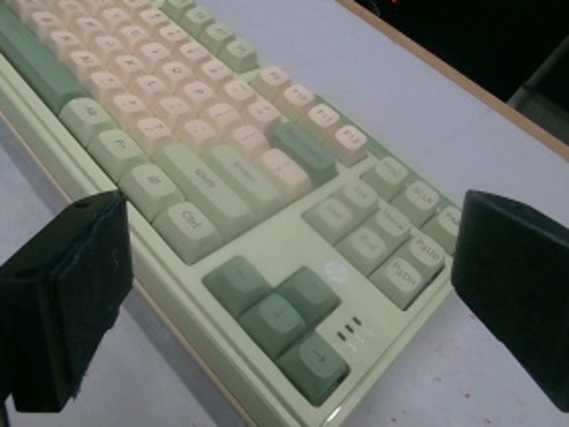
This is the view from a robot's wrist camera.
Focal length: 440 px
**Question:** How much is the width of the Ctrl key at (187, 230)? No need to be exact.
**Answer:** I'd put it at 2cm.

